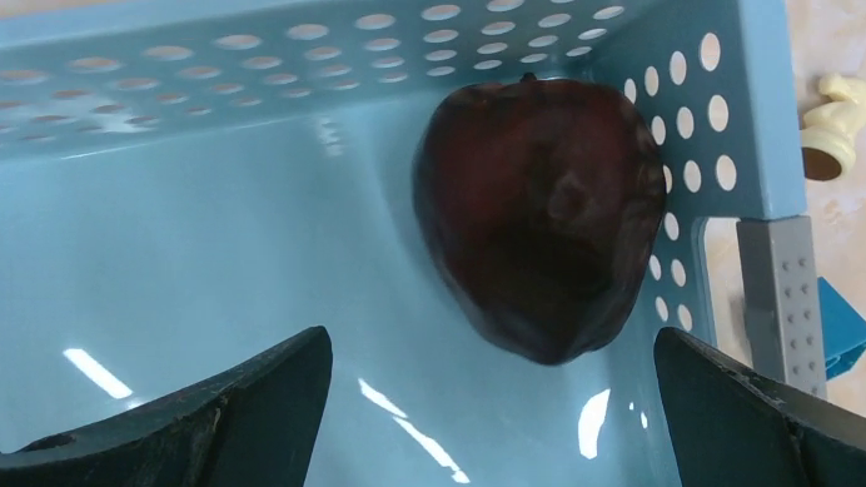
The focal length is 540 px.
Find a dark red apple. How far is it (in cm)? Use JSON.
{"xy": [538, 167], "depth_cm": 13.3}
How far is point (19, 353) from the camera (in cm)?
18.2
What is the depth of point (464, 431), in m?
0.206
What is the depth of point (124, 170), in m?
0.179
